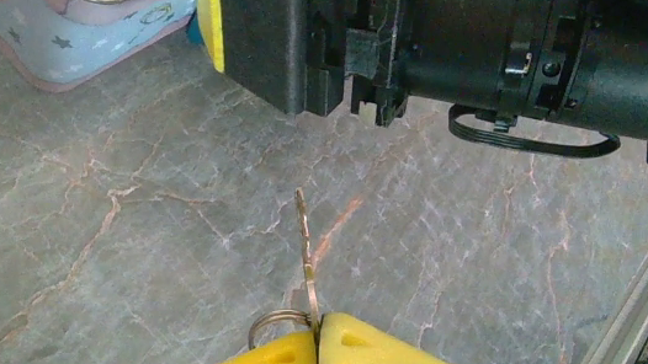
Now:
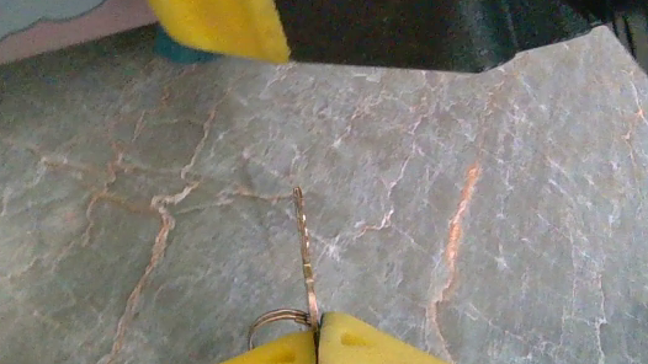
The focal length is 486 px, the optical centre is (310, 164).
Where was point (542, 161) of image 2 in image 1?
[419, 202]
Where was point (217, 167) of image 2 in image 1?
[156, 175]
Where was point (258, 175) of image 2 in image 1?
[184, 184]
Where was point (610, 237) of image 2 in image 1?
[460, 268]
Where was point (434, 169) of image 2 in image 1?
[321, 196]
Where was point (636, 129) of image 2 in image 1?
[520, 186]
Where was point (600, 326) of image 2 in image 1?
[425, 329]
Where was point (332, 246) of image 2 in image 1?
[225, 239]
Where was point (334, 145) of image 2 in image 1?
[246, 170]
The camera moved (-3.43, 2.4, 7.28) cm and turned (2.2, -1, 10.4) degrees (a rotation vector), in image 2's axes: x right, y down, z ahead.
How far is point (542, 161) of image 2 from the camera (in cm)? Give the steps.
Same point in image 1: (419, 202)
Lens distortion: small
With the camera's turn undone = (419, 202) rotated by (-2.2, 1, -10.4) degrees = (435, 200)
Disparity in x = 435 − 542 = -107 px
Pixels from centre = 435 − 310 = 125 px
Depth = (focal length × move right − pixels from centre × move ahead) / disparity = (486 × (-3.43) − 125 × 7.28) / (-107) = (-1666.98 − 910) / (-107) = -2576.98 / (-107) = 24.1 cm
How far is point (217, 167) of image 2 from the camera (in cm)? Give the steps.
Same point in image 1: (156, 175)
Lens distortion: small
With the camera's turn undone = (156, 175) rotated by (-2.2, 1, -10.4) degrees = (171, 220)
Disparity in y = 220 − 167 = 53 px
Pixels from centre = 220 − 164 = 56 px
Depth = (focal length × move down − pixels from centre × move ahead) / disparity = (486 × 2.4 − 56 × 7.28) / 53 = (1166.4 − 407.68) / 53 = 758.72 / 53 = 14.3 cm
